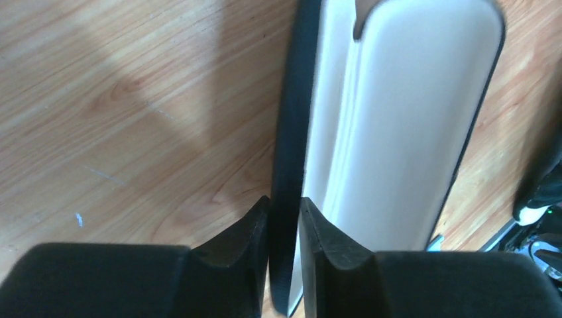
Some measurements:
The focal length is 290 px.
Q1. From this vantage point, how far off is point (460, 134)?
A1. ~8.7 inches

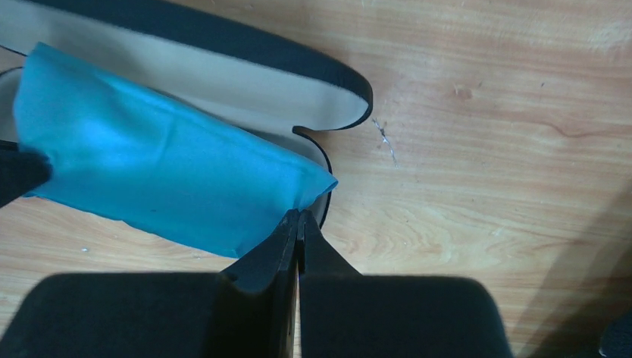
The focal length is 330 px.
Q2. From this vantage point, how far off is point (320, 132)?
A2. ~6.6 inches

